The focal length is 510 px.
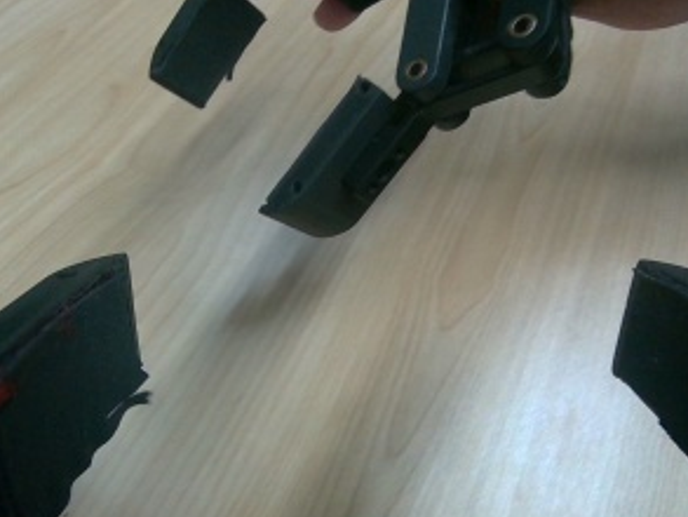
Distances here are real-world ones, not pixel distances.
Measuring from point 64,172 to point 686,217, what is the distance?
1.044 feet

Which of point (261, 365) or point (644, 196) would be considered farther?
point (644, 196)

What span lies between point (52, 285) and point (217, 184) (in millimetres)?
192

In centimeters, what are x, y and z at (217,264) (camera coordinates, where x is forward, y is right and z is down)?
(23.1, -5.8, 0.3)

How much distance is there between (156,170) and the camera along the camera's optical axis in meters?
0.26

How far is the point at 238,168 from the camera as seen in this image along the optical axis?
262mm

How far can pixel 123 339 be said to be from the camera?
0.252 feet

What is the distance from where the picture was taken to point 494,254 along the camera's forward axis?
24.3 cm

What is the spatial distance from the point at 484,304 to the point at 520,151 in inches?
3.93

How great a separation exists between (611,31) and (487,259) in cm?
21.6

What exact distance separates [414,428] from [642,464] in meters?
0.09

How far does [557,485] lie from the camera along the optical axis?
190 millimetres

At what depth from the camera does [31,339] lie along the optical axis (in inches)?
2.34

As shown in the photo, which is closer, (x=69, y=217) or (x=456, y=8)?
(x=456, y=8)

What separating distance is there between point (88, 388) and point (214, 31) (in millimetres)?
140

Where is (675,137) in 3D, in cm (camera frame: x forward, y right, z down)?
(29.5, 18.8, -6.9)

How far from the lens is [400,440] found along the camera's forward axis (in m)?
0.20

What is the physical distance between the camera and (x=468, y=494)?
186mm

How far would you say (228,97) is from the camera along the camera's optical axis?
288 millimetres

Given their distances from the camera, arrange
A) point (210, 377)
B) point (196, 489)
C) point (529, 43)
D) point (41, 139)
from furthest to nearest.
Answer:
1. point (41, 139)
2. point (210, 377)
3. point (196, 489)
4. point (529, 43)

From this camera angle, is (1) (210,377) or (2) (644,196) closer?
(1) (210,377)

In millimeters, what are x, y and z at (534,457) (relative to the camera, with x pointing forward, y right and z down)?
(195, 72, 76)

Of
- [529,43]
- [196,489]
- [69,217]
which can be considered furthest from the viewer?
[69,217]
